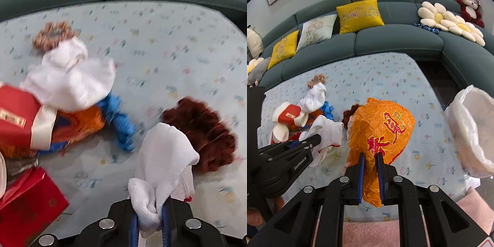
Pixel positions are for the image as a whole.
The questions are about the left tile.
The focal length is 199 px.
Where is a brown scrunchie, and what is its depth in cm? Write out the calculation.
Position in the image: (203, 131)
Opposite edges: (180, 99), (222, 166)
Size in pixels = sqrt((222 - 180)^2 + (166 - 99)^2) = 79 px
Real size ≈ 8.2 cm
Depth = focal length * real size / size in pixels = 199 * 8.2 / 79 = 20.7 cm
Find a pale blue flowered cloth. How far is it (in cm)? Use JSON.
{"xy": [181, 54], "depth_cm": 28.3}
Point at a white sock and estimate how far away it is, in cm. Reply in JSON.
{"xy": [165, 163], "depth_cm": 10.6}
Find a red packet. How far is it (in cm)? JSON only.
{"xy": [27, 215], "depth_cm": 14.6}
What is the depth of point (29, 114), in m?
0.15
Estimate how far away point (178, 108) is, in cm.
20.2
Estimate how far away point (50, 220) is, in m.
0.15
